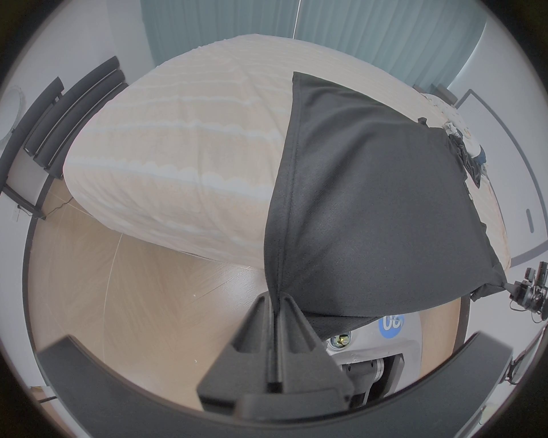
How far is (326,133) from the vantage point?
6.74 inches

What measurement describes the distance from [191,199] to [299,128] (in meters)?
0.157

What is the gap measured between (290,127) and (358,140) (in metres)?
0.098

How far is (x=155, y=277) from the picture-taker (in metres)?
0.473

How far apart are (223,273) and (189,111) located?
1.616 feet

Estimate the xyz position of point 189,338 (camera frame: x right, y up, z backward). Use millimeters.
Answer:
(-304, -432, -404)

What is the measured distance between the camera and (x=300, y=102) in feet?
0.667

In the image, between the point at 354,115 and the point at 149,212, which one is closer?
the point at 149,212

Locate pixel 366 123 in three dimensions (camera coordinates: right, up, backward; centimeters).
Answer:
(15.3, 15.8, -19.2)

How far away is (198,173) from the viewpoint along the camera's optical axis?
0.141 meters

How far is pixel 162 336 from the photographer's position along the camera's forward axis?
0.391 m

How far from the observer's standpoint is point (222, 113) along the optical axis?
0.572ft

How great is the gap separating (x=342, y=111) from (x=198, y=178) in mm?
234

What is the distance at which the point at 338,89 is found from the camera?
0.234m

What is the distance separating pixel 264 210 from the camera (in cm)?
14.6

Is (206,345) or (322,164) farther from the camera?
(206,345)

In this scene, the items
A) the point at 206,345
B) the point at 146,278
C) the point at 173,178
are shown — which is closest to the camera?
the point at 173,178

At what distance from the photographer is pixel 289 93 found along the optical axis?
0.717 feet

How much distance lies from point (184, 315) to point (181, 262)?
0.657 ft

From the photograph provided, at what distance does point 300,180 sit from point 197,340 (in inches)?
24.40

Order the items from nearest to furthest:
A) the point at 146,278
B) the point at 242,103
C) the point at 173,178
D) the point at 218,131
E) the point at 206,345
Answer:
the point at 173,178
the point at 218,131
the point at 242,103
the point at 206,345
the point at 146,278

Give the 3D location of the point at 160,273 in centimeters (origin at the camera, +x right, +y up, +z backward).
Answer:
(-44.6, -21.4, -48.1)

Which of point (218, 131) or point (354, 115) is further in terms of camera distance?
point (354, 115)
